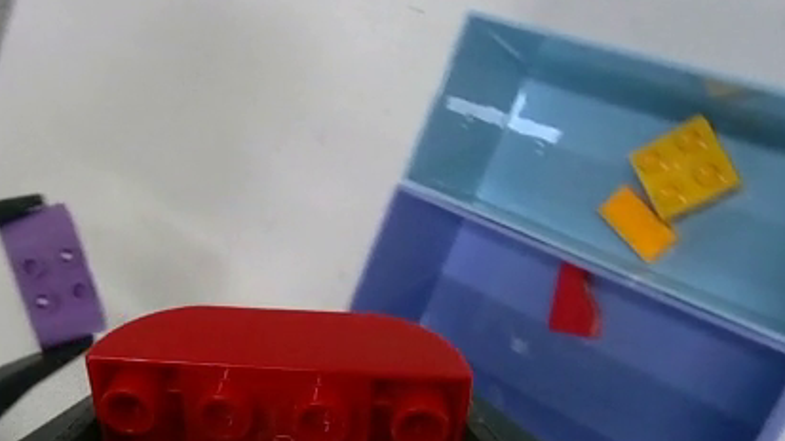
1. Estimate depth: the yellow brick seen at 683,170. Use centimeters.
29.5 centimeters.
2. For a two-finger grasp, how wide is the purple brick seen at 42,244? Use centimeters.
3.0 centimeters.
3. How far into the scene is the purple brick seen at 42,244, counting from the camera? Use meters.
0.325 meters.
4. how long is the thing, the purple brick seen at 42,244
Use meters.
0.056 meters.
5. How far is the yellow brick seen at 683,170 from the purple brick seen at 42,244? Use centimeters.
26.6 centimeters.
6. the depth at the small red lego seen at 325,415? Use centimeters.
11.9 centimeters.
